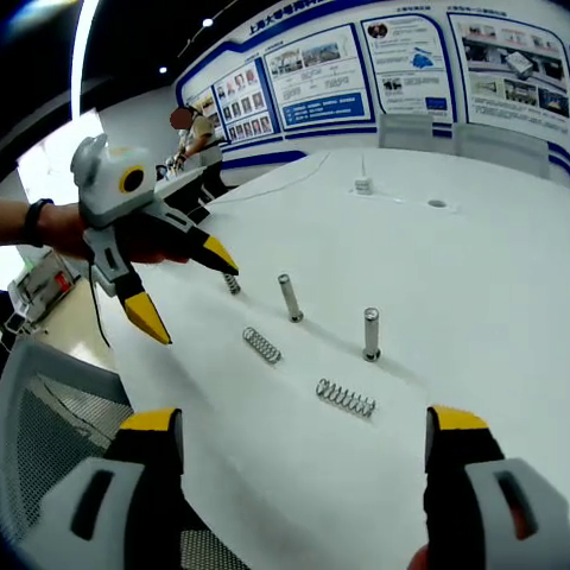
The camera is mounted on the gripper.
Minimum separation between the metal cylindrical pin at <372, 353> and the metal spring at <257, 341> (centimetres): 8.2
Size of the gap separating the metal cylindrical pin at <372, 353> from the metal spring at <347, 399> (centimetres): 3.5
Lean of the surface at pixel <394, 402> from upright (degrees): 90
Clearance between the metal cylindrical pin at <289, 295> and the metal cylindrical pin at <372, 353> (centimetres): 8.3
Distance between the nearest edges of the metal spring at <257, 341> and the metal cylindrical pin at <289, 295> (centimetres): 3.6
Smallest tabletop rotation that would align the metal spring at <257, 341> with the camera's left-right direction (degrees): 51
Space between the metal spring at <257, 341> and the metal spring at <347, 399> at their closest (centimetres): 5.3
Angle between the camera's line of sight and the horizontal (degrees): 37
